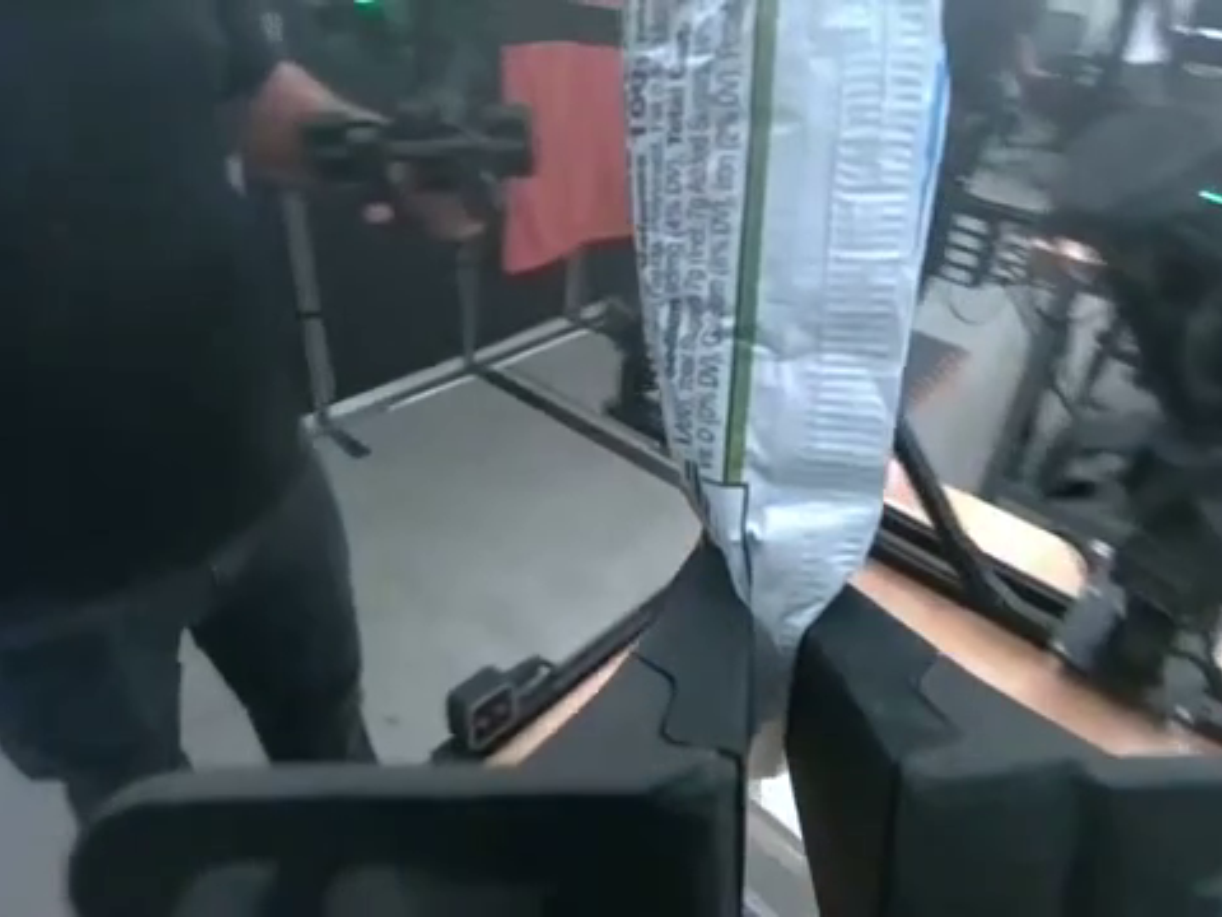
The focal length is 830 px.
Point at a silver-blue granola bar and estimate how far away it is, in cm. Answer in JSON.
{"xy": [787, 284], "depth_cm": 8.0}
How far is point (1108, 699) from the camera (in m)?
0.757
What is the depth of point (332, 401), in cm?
258.0
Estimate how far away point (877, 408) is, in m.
0.084
